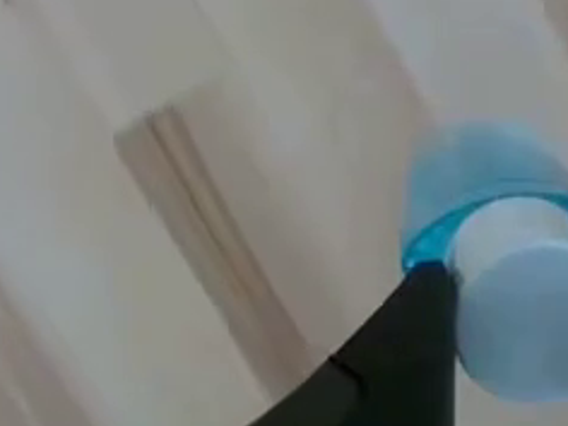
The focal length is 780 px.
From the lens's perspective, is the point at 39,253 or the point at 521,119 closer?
the point at 521,119

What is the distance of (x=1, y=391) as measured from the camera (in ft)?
0.893

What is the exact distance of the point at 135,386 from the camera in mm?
262

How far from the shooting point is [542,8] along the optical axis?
213 millimetres

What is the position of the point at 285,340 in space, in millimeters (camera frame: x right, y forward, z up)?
(1, 248, -39)

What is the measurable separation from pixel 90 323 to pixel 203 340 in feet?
0.116

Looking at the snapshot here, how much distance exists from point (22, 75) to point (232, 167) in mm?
68

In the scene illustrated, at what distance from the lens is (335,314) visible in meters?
0.243

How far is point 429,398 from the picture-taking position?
2.81 inches

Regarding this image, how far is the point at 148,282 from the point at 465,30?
123 millimetres

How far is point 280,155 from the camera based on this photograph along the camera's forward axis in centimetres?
23.9

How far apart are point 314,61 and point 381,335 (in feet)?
0.526

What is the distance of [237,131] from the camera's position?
241 millimetres

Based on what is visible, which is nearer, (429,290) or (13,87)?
(429,290)

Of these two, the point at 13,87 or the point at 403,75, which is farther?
the point at 13,87

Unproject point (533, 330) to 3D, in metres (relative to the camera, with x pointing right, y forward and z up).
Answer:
(0.030, 0.092, -0.015)

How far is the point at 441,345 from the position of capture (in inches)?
3.14

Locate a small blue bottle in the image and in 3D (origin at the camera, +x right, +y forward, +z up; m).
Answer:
[506,249], at (0.027, 0.093, -0.005)
